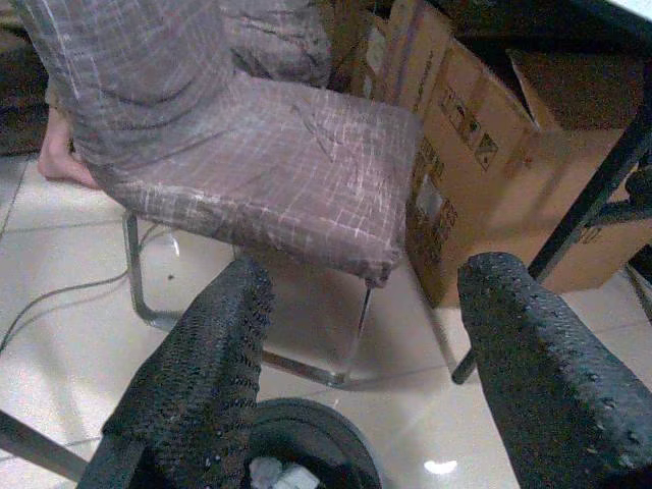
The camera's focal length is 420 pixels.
Check whether the distance from the camera to the point at (394, 155) is below 1 m.

Yes

Need the camera-distance difference: the point at (332, 101) minus the point at (184, 333). Tell me briefly.

It's 0.651 m farther away.

Tell me how far into the scene the point at (124, 323) sits, measured from the camera. Tell me briefly.

It's roughly 0.827 m from the lens.

Who's closer to the camera, the point at (165, 166) or the point at (411, 139)? Tell me briefly.

Going with the point at (165, 166).

Estimate the distance from the camera to the point at (182, 115). Tell me briefly.

Depth: 0.620 m.

Report the point-to-point distance between the point at (165, 166) and the point at (182, 115). Tell me briefly.

Roughly 0.108 m in a straight line.

